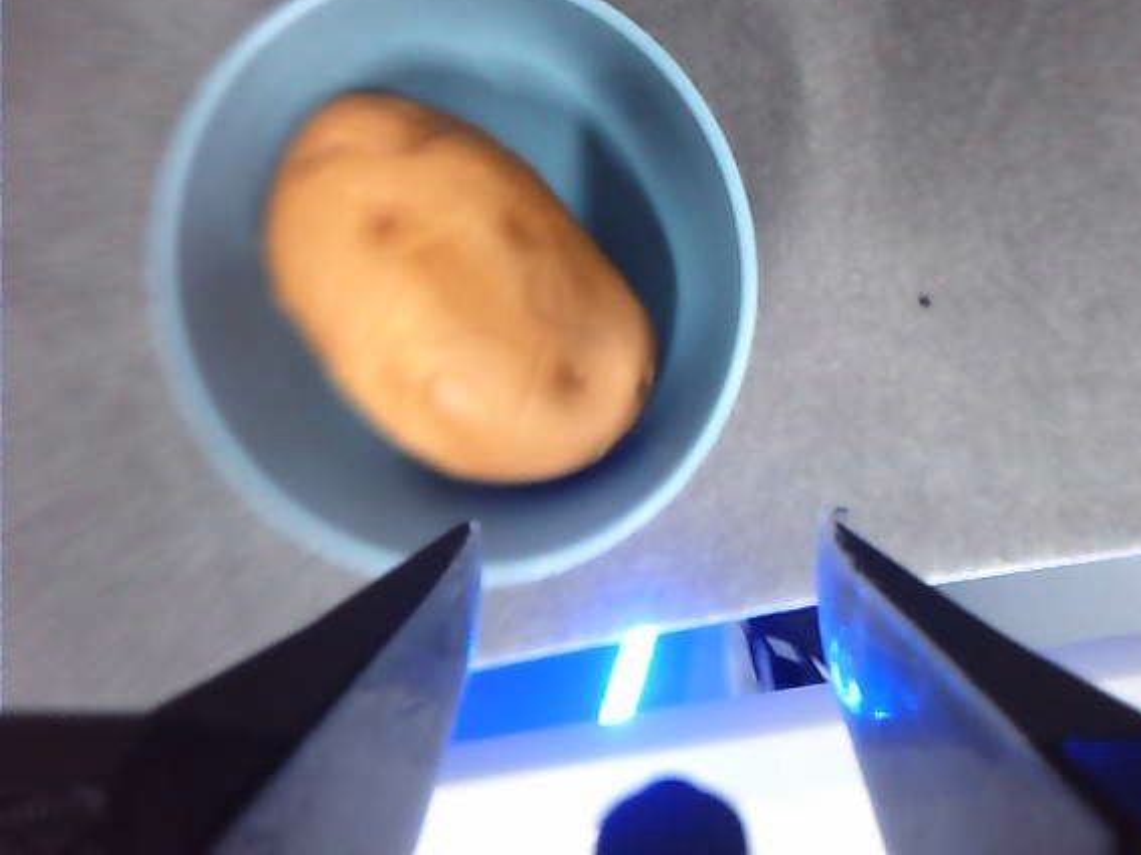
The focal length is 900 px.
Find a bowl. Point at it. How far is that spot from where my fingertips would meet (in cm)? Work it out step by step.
Where the fingertips would meet: pixel (659, 544), depth ≈ 13.4 cm
Bowl: pixel (618, 161), depth ≈ 21.9 cm
Ahead = object depth - fingertip depth = 21.9 - 13.4 = 8.5 cm
Right of the fingertips ≈ -1.0 cm
Down from the fingertips ≈ -7.6 cm
Total distance = √(ahead² + right² + down²) = √(8.5² + (-1.0)² + (-7.6)²) = 11.4 cm
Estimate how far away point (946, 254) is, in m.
0.23
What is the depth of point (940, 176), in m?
0.22
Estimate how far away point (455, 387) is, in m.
0.17
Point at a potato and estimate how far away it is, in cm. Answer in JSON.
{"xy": [459, 316], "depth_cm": 17.6}
